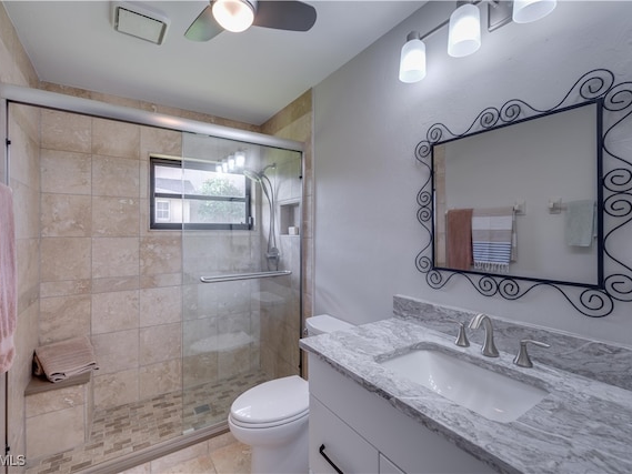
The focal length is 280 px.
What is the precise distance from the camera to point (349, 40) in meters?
1.57

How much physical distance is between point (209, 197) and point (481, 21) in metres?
1.65

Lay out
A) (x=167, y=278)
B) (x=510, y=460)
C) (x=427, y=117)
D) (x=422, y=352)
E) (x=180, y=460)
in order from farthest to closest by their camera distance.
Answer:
(x=167, y=278) → (x=180, y=460) → (x=427, y=117) → (x=422, y=352) → (x=510, y=460)

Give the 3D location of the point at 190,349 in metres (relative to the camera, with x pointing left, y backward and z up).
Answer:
(0.87, -1.90, -0.78)

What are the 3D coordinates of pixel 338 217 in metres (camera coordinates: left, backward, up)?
(-0.14, -1.86, 0.13)

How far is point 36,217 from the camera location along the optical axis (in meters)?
1.81

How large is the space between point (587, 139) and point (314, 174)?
4.79ft

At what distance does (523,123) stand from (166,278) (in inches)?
99.8

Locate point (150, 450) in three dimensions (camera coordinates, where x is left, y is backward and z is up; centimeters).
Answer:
(102, -167, -131)

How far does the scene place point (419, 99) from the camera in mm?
1357

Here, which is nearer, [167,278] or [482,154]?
[482,154]

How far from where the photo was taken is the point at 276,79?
1961 mm

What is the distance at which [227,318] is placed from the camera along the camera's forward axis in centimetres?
202

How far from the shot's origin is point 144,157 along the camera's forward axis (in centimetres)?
226

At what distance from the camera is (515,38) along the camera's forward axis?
1036 millimetres

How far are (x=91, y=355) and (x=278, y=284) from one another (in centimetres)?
137

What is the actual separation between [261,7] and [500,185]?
1132 millimetres

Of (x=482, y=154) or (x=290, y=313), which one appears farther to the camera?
(x=290, y=313)

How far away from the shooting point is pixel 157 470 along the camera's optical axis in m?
1.59

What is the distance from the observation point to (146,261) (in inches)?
89.0

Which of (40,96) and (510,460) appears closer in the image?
(510,460)

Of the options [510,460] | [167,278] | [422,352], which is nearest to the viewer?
[510,460]

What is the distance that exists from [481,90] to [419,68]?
0.86 feet
